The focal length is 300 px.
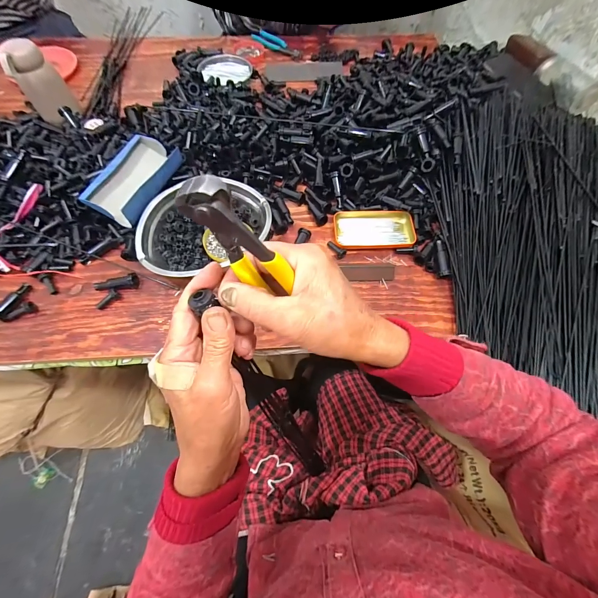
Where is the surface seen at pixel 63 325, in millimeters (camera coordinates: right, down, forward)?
(-375, 42, 474)

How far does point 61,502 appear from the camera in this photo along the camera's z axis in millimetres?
1057

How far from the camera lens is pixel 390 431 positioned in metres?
0.533

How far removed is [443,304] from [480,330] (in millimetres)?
69

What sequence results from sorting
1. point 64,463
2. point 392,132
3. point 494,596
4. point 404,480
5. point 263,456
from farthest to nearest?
point 64,463 > point 392,132 > point 263,456 > point 404,480 > point 494,596

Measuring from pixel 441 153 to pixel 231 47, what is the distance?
2.265 ft

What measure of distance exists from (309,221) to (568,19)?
84.5 centimetres

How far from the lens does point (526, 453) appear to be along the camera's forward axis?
0.813 feet

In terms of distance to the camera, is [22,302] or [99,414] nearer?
[22,302]

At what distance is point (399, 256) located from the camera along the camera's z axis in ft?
1.763

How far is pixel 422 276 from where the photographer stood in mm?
526

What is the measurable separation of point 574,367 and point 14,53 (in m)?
1.129

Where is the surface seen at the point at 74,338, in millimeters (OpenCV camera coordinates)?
(-349, 62, 464)

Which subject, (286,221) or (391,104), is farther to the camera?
(391,104)

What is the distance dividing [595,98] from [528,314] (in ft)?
1.958

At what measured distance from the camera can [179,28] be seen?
62.45 inches

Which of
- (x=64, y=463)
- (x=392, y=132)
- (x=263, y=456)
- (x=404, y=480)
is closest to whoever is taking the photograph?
(x=404, y=480)

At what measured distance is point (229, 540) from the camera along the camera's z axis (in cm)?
27.0

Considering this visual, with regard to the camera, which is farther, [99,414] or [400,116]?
[99,414]

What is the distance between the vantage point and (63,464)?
3.565 ft

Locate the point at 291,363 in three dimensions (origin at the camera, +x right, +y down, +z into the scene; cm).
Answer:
(-3.2, 26.6, 123.0)

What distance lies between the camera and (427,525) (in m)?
0.283

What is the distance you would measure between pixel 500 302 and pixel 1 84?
1.277 m
